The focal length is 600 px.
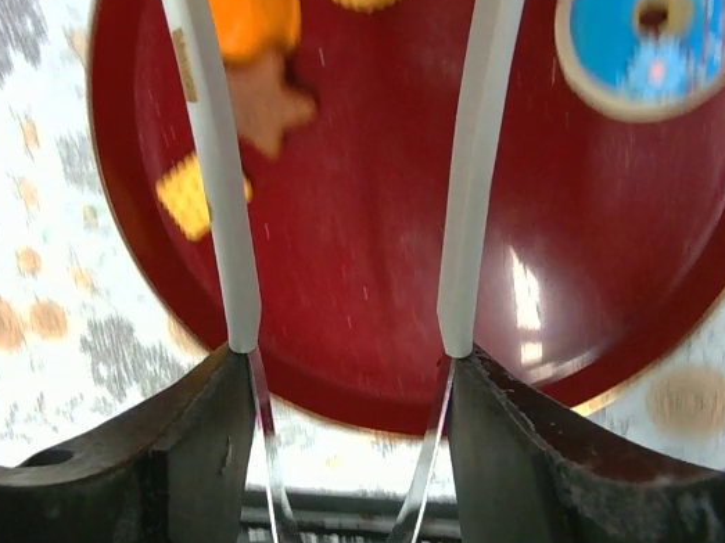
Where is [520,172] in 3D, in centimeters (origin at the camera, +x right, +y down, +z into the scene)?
(7.1, -4.4, 27.0)

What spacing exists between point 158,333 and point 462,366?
273 millimetres

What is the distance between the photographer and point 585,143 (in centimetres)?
26.0

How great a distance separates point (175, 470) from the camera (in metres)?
0.077

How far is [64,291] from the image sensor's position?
0.361 meters

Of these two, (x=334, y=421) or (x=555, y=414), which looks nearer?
(x=555, y=414)

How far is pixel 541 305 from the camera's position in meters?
0.288

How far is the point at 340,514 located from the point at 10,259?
0.841ft

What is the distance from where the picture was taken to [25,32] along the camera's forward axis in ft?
1.024

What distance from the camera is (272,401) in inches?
12.62

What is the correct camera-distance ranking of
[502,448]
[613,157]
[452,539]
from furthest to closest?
[452,539] > [613,157] > [502,448]

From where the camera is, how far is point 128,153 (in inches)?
12.02

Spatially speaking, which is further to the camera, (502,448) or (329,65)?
(329,65)

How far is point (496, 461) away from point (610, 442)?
0.052 feet

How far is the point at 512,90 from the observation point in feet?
0.853

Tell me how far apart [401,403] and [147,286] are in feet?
0.523

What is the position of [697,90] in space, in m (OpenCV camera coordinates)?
(0.121, -0.065, 0.216)
